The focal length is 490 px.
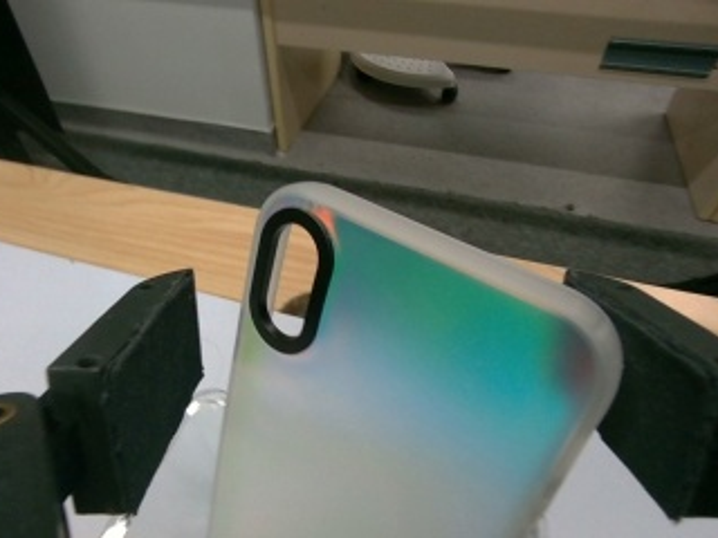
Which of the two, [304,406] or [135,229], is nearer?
[304,406]

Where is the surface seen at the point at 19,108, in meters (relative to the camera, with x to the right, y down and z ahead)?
(-0.916, -0.433, 1.254)

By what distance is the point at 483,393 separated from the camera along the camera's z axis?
2.92 inches

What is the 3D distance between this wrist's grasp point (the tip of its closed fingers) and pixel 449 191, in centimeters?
130.7

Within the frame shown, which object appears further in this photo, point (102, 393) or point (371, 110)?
point (371, 110)

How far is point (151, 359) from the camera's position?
7.7 cm

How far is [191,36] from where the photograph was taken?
126.3cm

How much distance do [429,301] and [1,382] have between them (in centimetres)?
23.8

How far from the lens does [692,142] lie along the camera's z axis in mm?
1428

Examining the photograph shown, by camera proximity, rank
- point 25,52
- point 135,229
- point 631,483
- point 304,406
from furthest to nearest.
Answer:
point 25,52, point 135,229, point 631,483, point 304,406

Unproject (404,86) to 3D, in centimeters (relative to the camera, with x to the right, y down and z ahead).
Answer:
(16.7, -67.3, 179.9)

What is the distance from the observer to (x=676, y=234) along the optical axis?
1.269 m

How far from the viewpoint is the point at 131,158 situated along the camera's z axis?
4.873 feet

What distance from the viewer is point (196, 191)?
4.514ft

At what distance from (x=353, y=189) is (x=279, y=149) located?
28.5 cm

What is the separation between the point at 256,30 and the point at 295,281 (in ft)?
3.683

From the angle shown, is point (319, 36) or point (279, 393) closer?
point (279, 393)

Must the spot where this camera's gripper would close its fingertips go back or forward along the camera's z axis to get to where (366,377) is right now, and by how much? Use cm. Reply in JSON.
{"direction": "back", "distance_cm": 2.9}

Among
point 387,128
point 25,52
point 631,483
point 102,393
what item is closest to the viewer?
point 102,393

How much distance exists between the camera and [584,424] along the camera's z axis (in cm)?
7.0

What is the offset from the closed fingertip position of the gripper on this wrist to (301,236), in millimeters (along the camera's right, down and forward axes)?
(-41, -28, 211)

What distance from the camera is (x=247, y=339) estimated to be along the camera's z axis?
0.096 meters

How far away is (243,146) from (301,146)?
0.182 m

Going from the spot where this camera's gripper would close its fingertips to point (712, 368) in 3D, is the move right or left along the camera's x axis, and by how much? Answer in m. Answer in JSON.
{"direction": "right", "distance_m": 0.044}

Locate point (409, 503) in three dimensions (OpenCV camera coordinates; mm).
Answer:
(9, 42, 87)

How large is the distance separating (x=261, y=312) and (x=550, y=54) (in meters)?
1.191

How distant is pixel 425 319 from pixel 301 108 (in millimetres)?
1566
